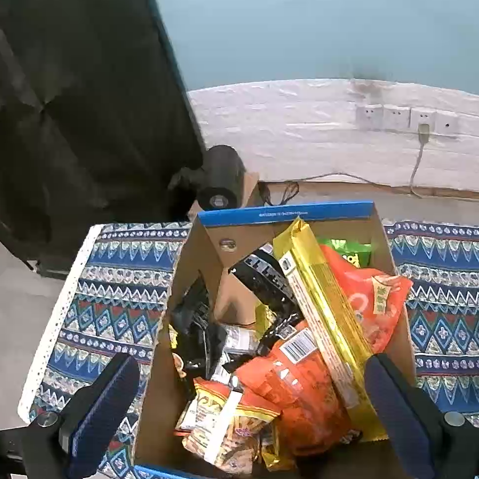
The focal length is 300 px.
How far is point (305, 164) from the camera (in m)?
0.976
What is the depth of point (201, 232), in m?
0.393
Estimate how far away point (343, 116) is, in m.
0.796
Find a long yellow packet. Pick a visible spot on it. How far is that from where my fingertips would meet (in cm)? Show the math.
Where the fingertips would meet: pixel (249, 349), depth ≈ 13.1 cm
Long yellow packet: pixel (344, 347), depth ≈ 24.2 cm
Ahead = object depth − fingertip depth = 24.2 − 13.1 = 11.1 cm
Right of the fingertips ≈ 8.0 cm
Down from the fingertips ≈ 3.0 cm
Straight-line distance = √(ahead² + right² + down²) = √(11.1² + 8.0² + 3.0²) = 14.0 cm
